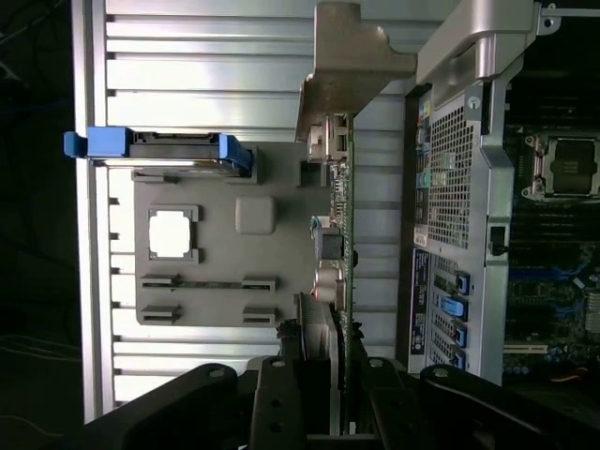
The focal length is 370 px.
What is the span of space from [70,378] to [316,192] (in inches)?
53.93

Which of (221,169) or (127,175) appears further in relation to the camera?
(127,175)

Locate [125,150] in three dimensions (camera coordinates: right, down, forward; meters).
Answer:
(-0.119, -0.054, 0.251)

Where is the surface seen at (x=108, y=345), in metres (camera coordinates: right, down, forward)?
(-0.222, 0.135, 0.427)

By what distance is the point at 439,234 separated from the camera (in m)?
0.331

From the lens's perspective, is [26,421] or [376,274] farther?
[26,421]

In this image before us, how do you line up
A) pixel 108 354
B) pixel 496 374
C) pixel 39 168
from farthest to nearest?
pixel 39 168
pixel 108 354
pixel 496 374

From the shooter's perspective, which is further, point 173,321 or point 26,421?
point 26,421

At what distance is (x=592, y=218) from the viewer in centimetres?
39.4

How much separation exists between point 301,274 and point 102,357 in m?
0.254

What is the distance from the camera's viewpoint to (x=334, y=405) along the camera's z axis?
115 millimetres

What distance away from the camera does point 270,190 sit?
1.333ft

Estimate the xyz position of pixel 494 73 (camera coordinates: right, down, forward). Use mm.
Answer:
(130, -104, 243)

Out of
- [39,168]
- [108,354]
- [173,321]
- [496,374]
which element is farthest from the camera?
[39,168]

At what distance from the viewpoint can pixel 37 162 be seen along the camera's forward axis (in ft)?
4.149

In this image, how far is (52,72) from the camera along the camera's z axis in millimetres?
1239

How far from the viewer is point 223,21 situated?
39.7 cm

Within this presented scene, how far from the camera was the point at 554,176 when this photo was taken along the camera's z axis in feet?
1.281

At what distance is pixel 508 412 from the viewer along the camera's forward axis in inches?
3.32

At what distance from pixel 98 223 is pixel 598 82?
1.836ft

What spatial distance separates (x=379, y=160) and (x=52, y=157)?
1282mm

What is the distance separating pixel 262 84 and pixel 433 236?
0.241 meters

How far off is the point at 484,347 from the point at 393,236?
0.582ft
